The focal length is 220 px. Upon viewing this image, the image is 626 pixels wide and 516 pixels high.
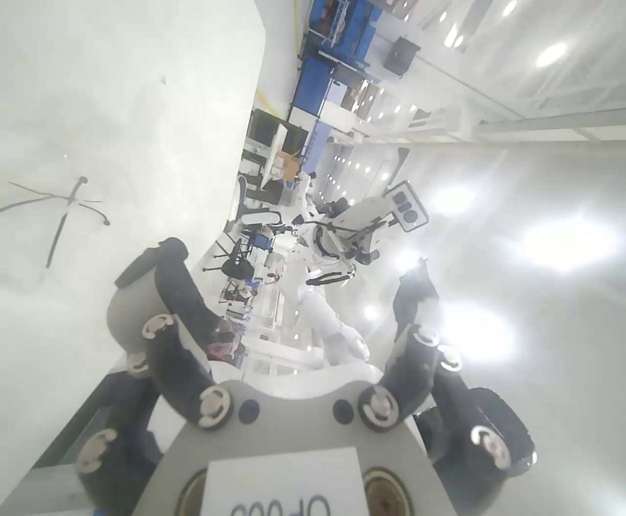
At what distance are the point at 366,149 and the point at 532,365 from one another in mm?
5865

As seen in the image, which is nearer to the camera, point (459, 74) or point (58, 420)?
point (58, 420)

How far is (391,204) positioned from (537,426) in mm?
5010

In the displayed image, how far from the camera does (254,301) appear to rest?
6089mm

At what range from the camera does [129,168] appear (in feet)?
0.815

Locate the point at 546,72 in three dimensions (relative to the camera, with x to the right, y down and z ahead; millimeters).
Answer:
(4318, -3254, 3836)

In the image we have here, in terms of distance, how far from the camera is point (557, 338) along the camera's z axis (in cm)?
320.4

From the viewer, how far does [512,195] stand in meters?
3.882

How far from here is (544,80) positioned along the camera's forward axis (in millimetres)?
3904

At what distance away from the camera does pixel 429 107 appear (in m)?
4.808

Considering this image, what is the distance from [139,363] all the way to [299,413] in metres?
0.061

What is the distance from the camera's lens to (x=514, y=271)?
3.577 metres

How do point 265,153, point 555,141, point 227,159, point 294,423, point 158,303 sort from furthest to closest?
point 555,141, point 265,153, point 227,159, point 158,303, point 294,423

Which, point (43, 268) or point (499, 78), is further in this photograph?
point (499, 78)

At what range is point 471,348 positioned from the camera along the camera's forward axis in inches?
150.23

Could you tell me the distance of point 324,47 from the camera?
4.351 m

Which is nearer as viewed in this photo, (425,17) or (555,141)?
(555,141)

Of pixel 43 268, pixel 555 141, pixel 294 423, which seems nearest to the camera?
pixel 294 423

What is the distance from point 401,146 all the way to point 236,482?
739.1cm

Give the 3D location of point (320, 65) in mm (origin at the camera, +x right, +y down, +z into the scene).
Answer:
(417, -4207, 4790)

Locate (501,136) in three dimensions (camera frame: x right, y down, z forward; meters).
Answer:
(3.882, -2.340, 4.230)

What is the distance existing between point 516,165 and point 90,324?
5.853m

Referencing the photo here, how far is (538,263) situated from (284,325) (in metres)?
5.080
